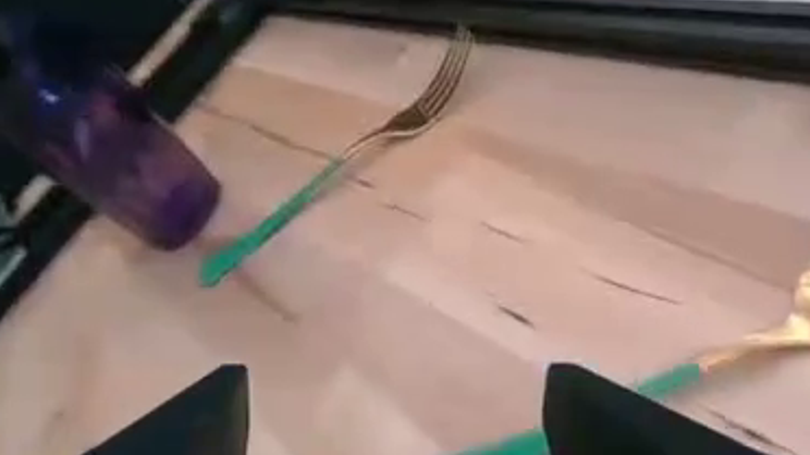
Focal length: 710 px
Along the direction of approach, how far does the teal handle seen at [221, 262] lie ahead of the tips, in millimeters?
approx. 296 millimeters
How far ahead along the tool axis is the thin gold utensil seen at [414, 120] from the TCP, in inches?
approx. 11.3 inches
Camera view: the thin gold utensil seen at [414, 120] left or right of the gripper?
right
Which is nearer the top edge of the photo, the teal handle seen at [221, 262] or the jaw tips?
the teal handle seen at [221, 262]
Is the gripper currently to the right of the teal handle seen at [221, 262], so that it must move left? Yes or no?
yes
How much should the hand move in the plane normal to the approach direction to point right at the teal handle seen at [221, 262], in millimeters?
left by 74 millimeters; down by 86 millimeters
